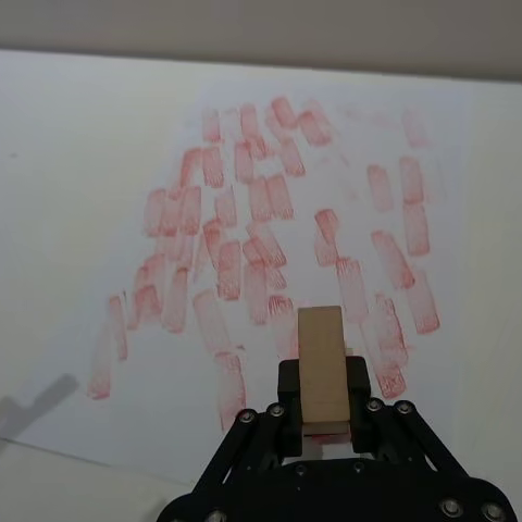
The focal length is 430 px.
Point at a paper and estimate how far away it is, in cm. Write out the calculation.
Pixel: (303, 193)
Endpoints: (97, 269), (458, 289)
Apparent size = sqrt((458 - 97)^2 + (289 - 269)^2) = 362 px
Physical size ≈ 21.0 cm
Distance from the camera = focal length * physical size / apparent size = 430 * 21.0 / 362 = 24.9 cm
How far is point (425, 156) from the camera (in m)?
0.28
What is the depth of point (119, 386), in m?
0.21
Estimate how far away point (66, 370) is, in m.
0.22
